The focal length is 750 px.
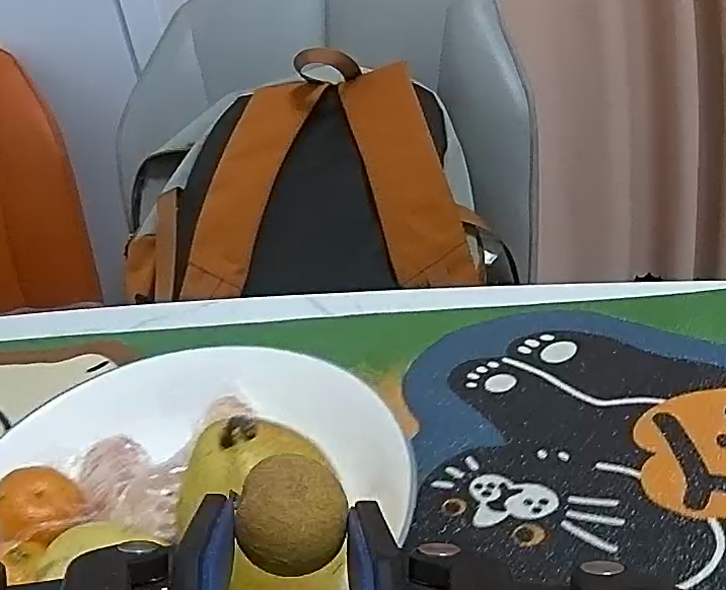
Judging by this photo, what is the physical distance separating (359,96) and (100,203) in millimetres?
538

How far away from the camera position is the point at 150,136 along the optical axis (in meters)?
0.826

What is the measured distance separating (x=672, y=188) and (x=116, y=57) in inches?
44.00

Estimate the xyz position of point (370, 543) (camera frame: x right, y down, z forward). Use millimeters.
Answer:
(2, 39, 114)

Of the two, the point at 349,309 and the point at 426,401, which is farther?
the point at 349,309

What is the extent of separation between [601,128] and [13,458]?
4.486 ft

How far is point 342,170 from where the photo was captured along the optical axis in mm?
699

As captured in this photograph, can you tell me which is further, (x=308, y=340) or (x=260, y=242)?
(x=260, y=242)

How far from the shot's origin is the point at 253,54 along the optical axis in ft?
2.702

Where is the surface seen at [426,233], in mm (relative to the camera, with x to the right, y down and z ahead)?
(56, -54, 661)

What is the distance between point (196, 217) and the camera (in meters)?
0.716

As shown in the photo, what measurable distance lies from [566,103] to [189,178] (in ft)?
3.075

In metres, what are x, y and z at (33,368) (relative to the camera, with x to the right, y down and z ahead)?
(-0.216, 0.047, 0.464)

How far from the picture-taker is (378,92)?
0.710m

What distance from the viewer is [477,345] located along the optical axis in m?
0.405

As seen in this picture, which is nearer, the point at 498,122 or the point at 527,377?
the point at 527,377

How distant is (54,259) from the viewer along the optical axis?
40.24 inches

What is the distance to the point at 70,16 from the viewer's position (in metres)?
0.994

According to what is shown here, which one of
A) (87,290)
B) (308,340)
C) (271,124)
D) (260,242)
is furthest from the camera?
(87,290)

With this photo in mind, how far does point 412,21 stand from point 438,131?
0.471 feet

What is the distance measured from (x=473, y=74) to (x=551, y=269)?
96.1 centimetres

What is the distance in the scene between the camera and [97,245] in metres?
1.081

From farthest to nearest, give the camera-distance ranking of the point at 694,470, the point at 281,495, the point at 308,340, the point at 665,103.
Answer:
the point at 665,103
the point at 308,340
the point at 694,470
the point at 281,495
